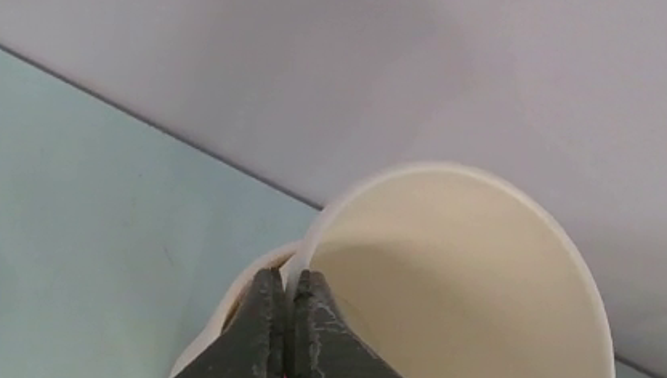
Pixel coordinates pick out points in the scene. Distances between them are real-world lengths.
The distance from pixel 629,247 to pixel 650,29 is 181 mm.
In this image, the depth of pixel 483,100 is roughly 348 mm.
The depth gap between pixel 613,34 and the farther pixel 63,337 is 121 mm.
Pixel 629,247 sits 422 mm from the camera.
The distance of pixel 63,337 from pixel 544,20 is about 320 mm.
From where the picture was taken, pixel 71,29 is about 410 mm away.
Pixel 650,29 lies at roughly 280 mm from the camera.
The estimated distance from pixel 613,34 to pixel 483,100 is 75 mm.
